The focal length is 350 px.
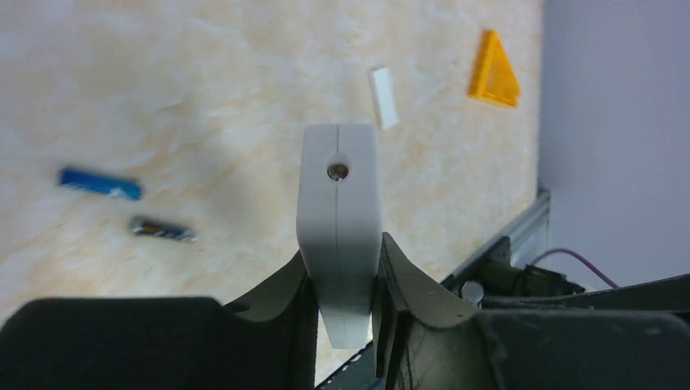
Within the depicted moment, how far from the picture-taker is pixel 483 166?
1.813 feet

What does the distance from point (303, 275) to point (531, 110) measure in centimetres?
66.9

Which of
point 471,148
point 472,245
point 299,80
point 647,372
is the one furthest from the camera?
point 472,245

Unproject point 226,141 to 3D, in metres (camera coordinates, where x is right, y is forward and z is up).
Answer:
(-0.094, 0.265, 0.040)

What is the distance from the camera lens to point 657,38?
0.560m

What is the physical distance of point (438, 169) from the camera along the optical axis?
46.7cm

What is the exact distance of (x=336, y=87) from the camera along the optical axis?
1.074 feet

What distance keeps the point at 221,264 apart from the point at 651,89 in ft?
2.374

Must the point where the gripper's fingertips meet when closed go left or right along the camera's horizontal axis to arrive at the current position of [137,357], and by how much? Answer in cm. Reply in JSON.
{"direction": "left", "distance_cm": 1.9}

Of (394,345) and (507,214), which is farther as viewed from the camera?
(507,214)

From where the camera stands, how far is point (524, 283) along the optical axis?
51.7 centimetres

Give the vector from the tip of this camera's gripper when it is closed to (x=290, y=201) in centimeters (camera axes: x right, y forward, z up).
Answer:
(-5.4, 16.4, 1.3)

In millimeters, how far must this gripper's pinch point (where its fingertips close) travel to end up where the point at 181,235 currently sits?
153

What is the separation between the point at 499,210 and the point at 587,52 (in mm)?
334

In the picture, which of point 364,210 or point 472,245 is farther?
point 472,245

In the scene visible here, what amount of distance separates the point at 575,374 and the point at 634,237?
0.850 m

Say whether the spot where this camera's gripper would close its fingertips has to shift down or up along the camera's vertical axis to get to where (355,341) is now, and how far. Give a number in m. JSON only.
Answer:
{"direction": "down", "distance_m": 0.047}

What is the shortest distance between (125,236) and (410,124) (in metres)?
0.304

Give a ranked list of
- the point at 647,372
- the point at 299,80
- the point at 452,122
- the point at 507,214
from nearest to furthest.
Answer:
the point at 647,372 < the point at 299,80 < the point at 452,122 < the point at 507,214

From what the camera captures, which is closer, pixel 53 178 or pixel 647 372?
pixel 647 372

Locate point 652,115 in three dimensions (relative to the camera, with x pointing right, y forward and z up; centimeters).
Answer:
(52.1, 59.9, 13.7)

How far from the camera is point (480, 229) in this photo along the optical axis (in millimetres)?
580

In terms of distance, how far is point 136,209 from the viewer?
230 mm

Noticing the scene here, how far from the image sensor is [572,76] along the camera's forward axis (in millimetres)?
662

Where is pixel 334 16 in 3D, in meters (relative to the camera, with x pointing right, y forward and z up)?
(-0.014, 0.314, 0.160)

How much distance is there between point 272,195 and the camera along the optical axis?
0.300 m

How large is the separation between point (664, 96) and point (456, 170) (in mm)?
403
